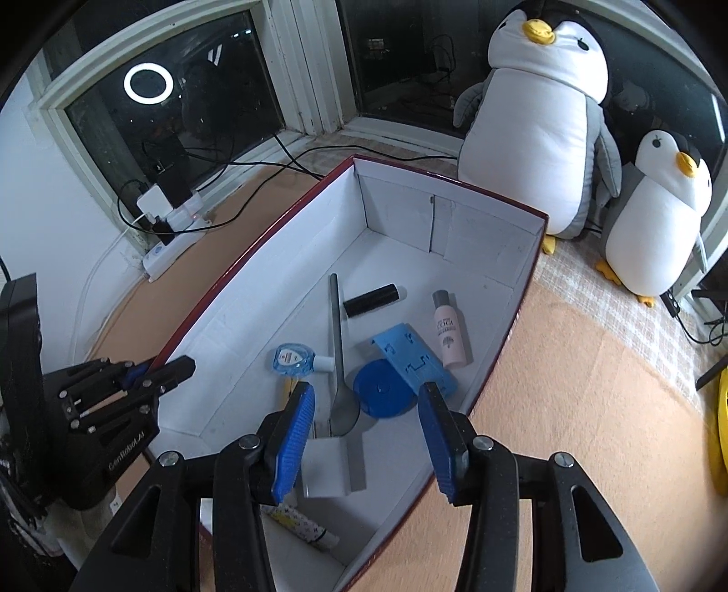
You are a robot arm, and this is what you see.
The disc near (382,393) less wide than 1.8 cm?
No.
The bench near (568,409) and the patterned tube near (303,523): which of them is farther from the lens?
bench
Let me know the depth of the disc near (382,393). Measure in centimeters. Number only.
22.0
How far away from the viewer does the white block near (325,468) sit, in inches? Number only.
7.3
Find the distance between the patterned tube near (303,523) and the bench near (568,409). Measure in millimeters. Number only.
246
